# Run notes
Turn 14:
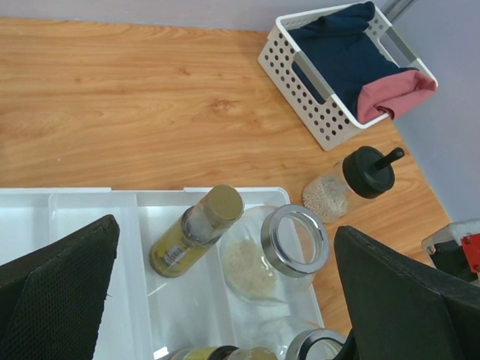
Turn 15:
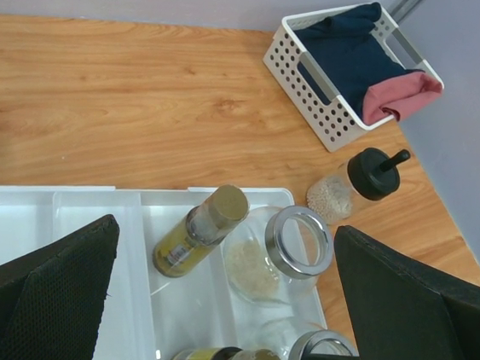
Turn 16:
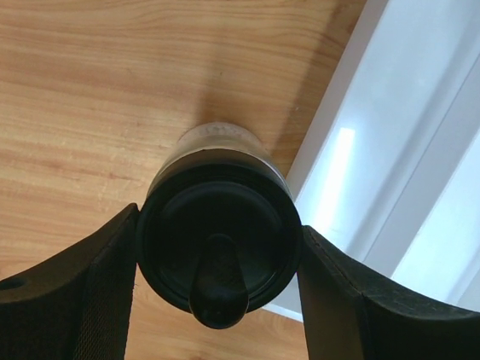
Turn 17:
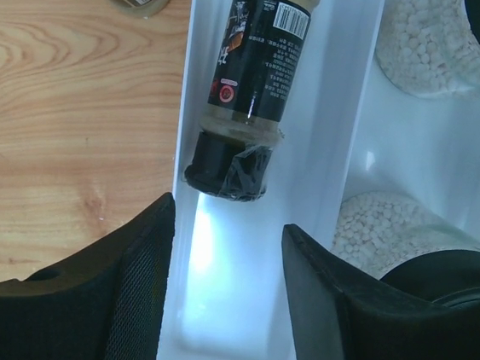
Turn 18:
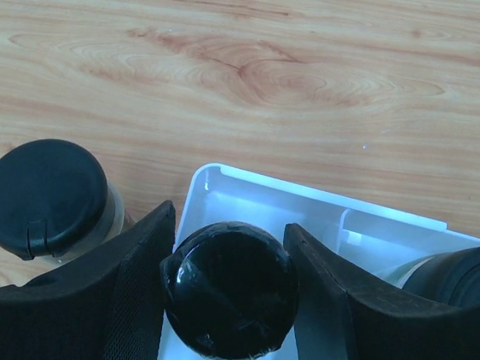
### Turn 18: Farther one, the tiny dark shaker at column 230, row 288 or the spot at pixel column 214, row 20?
spot at pixel column 214, row 20

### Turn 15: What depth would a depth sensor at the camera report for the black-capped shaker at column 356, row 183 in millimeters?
439

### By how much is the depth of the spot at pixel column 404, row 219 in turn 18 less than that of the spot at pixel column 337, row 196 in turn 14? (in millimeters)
272

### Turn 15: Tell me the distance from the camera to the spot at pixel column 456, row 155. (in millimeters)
697

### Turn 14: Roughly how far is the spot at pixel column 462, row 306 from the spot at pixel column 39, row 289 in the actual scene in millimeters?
91

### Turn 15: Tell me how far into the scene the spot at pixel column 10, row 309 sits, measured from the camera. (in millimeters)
73

